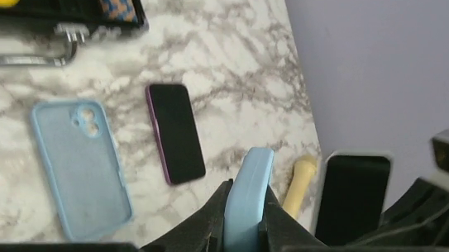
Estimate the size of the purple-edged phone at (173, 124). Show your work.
Actual size ~ 14.0 cm
Edges: (164, 84), (186, 181)
Apparent size = sqrt((186 - 164)**2 + (181 - 84)**2) = 99 px
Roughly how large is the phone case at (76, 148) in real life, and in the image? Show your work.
Actual size ~ 15.3 cm
Edges: (62, 101), (103, 234)
Apparent size = sqrt((103 - 62)**2 + (234 - 101)**2) = 139 px
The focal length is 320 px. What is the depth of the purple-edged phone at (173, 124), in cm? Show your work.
Distance = focal length * actual size / apparent size = 320 * 14.0 / 99 = 45.3 cm
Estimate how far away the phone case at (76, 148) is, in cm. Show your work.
Distance = focal length * actual size / apparent size = 320 * 15.3 / 139 = 35.2 cm
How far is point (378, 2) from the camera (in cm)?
74.6
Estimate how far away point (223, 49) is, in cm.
59.6
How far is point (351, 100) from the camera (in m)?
0.810
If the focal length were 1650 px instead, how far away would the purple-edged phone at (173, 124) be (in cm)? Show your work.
Distance = focal length * actual size / apparent size = 1650 * 14.0 / 99 = 233.3 cm
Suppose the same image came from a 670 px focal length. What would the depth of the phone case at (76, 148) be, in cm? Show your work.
Distance = focal length * actual size / apparent size = 670 * 15.3 / 139 = 73.7 cm
